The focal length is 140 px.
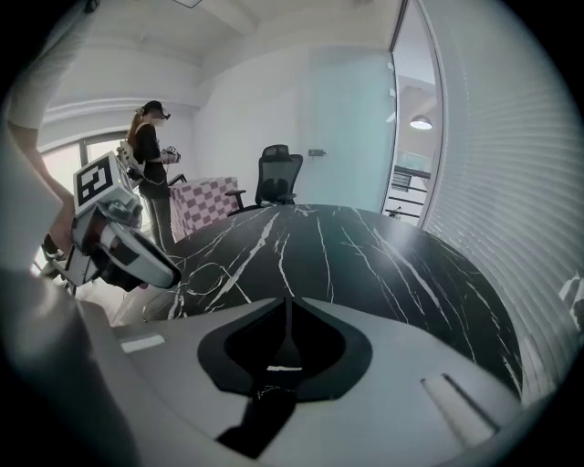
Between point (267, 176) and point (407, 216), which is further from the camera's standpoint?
point (407, 216)

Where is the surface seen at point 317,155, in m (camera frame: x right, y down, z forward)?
(0.291, -0.859, 1.450)

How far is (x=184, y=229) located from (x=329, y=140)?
1.736 m

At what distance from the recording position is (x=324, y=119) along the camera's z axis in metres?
1.278

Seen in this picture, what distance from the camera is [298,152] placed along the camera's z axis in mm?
1539

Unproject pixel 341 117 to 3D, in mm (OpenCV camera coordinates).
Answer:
(550, -1245, 1211)

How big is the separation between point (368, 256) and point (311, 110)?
5.763 feet

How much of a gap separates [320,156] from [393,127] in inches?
35.30

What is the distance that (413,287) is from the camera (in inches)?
6.99

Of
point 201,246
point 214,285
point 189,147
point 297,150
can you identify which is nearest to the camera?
point 214,285

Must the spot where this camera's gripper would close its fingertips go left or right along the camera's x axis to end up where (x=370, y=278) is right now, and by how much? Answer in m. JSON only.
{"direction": "right", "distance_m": 0.139}

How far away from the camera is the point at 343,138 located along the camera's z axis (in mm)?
1304

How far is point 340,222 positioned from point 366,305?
0.289m

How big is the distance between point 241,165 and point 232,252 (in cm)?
200.1

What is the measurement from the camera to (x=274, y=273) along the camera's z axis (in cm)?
22.5

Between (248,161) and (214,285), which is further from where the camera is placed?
(248,161)

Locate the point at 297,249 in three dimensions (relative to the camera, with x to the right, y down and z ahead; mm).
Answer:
(13, 41, 289)

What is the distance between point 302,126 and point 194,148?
2.123 meters

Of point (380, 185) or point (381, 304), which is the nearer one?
point (381, 304)

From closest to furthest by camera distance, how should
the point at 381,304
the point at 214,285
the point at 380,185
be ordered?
the point at 381,304, the point at 214,285, the point at 380,185

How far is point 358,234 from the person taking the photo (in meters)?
0.342

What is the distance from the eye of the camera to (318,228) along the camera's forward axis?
37.8 centimetres

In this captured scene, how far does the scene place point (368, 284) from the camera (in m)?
0.197

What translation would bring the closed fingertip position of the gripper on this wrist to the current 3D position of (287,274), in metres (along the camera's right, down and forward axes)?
(0.001, 0.020, 0.118)

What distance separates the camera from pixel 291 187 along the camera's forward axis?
141.2 cm

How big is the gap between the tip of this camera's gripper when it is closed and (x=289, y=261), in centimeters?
14.7

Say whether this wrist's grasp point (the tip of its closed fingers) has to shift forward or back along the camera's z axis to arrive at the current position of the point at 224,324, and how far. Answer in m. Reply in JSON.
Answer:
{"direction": "back", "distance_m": 0.043}
